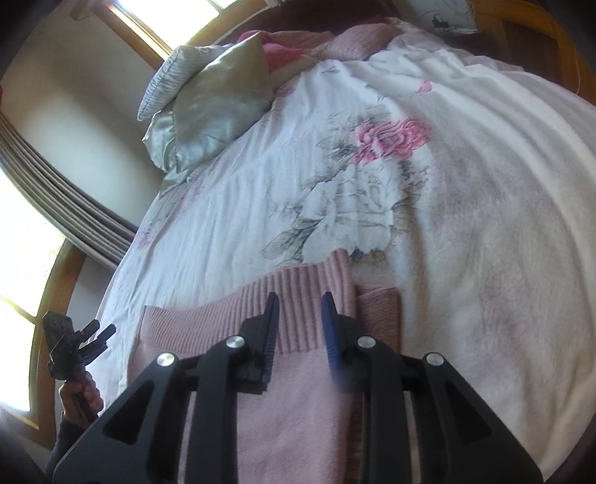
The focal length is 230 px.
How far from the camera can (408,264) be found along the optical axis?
180 millimetres

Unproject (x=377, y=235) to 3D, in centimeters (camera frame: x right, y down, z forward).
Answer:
(7.6, -0.8, 21.2)

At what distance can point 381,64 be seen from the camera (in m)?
0.469

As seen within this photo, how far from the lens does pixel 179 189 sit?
798 millimetres

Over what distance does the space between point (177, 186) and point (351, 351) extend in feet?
3.197

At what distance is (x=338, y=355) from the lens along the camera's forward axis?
0.250 ft

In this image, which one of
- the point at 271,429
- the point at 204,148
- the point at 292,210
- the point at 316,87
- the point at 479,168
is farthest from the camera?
the point at 204,148

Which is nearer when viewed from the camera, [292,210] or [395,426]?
[395,426]

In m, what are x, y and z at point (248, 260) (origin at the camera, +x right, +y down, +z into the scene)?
(-0.071, 0.023, 0.313)

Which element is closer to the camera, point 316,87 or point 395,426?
point 395,426

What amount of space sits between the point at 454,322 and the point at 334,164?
0.249 m

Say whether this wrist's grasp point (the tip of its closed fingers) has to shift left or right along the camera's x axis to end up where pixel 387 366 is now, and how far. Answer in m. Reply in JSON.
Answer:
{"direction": "right", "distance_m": 0.029}

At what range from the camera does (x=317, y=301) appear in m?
0.194

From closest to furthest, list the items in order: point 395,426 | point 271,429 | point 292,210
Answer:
point 395,426 < point 271,429 < point 292,210

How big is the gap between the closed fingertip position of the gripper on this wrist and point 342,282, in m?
0.063

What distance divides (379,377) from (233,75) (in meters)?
0.882

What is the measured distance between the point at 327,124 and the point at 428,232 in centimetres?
30.1

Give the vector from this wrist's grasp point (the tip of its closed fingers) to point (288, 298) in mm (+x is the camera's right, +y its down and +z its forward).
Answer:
(-11, 14, 78)

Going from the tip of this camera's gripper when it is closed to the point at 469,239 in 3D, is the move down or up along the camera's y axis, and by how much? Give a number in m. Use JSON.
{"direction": "up", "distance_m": 0.040}

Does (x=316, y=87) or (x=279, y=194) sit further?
(x=316, y=87)

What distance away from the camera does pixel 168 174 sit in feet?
2.887

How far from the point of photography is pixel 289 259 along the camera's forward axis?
0.267 metres

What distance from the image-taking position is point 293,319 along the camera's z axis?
196 mm

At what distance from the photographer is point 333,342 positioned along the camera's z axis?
3.31 inches

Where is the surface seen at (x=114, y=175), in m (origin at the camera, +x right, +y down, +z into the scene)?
(-1.478, -0.543, 1.319)

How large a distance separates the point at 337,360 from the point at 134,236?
1.654m

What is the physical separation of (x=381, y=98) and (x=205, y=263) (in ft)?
1.446
